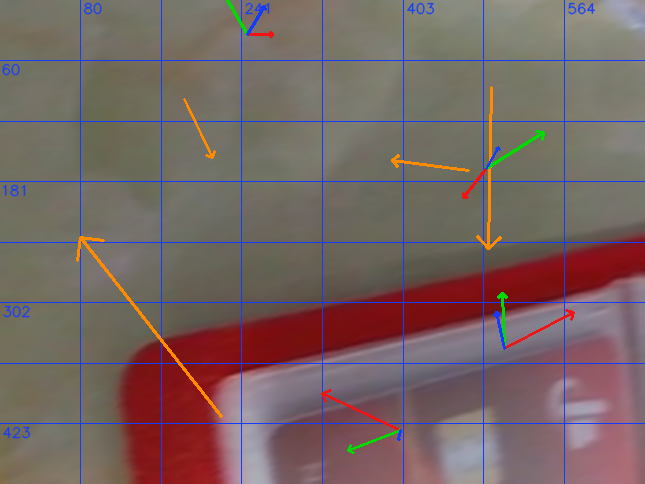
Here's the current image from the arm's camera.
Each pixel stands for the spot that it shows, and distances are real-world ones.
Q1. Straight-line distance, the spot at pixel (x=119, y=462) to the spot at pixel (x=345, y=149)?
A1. Roughly 5.1 cm

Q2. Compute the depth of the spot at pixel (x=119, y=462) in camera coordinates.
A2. Roughly 13.7 cm

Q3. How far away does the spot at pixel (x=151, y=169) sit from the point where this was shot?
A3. Roughly 13.6 cm

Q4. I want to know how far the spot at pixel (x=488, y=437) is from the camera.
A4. Roughly 14.3 cm

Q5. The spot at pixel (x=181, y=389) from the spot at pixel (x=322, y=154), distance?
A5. Roughly 3.7 cm

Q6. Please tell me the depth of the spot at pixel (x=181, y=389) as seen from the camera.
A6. Roughly 13.6 cm

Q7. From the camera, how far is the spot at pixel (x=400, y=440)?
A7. Roughly 14.0 cm

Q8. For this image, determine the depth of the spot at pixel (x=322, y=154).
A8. Roughly 14.3 cm

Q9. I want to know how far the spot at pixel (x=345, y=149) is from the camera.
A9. Roughly 14.4 cm

